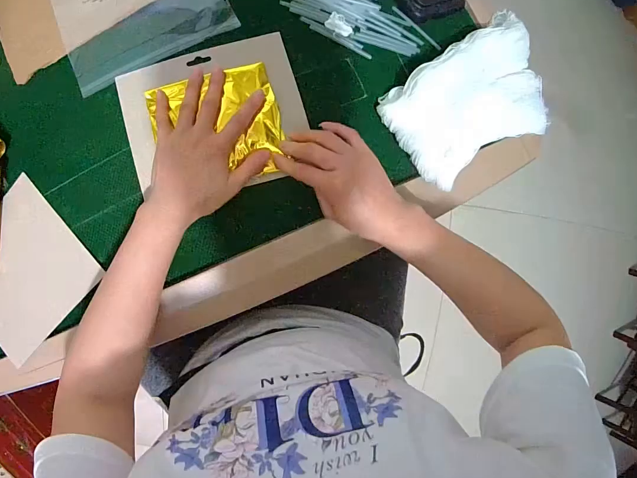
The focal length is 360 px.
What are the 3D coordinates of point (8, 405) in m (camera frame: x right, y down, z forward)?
(-0.526, 0.298, 0.410)

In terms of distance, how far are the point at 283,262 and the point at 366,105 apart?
8.02 inches

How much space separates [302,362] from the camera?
33.4cm

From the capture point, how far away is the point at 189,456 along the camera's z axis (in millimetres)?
217

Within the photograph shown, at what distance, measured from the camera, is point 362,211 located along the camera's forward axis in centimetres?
34.4

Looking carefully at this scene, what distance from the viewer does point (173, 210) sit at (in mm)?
312

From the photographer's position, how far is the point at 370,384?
0.27m

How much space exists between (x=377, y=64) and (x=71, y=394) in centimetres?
47.6

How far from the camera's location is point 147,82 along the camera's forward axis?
33.9cm

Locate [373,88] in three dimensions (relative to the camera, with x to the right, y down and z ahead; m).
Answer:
(0.071, -0.177, 0.405)

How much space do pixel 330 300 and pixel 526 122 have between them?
1.251ft

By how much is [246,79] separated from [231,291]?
0.23m

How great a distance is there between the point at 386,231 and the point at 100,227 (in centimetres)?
30.3

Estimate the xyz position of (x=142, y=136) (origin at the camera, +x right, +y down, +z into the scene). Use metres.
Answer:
(-0.183, -0.112, 0.344)

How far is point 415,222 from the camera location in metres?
0.35

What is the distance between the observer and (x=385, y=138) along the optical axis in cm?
40.6

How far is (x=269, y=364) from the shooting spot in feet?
1.10

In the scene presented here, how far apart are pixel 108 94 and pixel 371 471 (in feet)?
1.42
